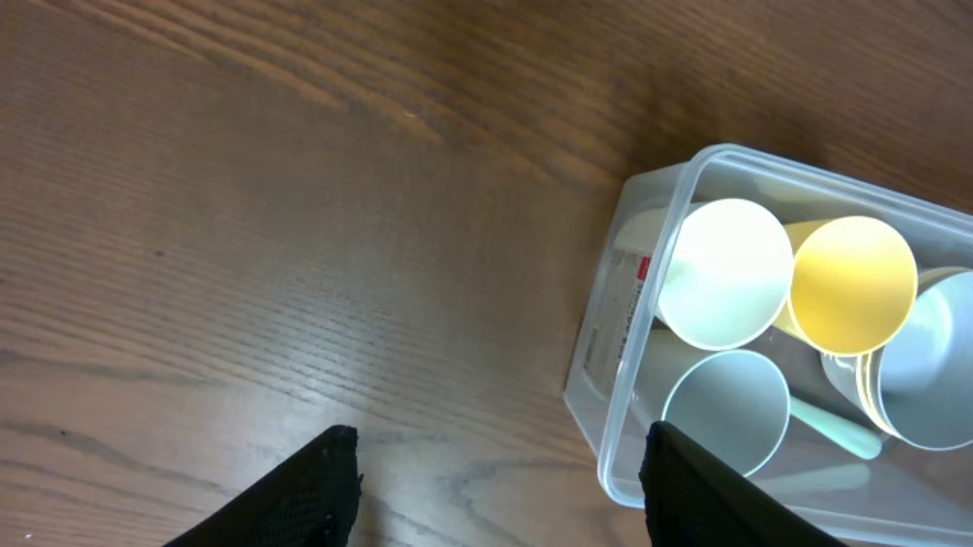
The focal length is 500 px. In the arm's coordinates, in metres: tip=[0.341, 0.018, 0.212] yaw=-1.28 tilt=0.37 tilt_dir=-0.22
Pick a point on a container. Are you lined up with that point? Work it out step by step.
Container: at (893, 500)
Where the gripper would land: (422, 281)
Offset right in the image ~ 0.325 m
Offset up in the image ~ -0.155 m
Image right, in the arm's axes = (cos(yaw), sin(yaw)) = (cos(-1.28), sin(-1.28)) = (0.287, -0.958)
Image up, in the arm's axes = (-sin(yaw), cos(yaw)) = (0.958, 0.287)
Move = offset right * image right + offset up * image up = 0.325 * (0.287, -0.958) + (-0.155) * (0.958, 0.287) = (-0.055, -0.356) m
New position = tip + move = (0.341, 0.018) + (-0.055, -0.356) = (0.286, -0.338) m
Length of the move = sqrt((-0.055)**2 + (-0.356)**2) = 0.360 m
Lined up (within 0.02 m)? 0.360 >= 0.02, so no
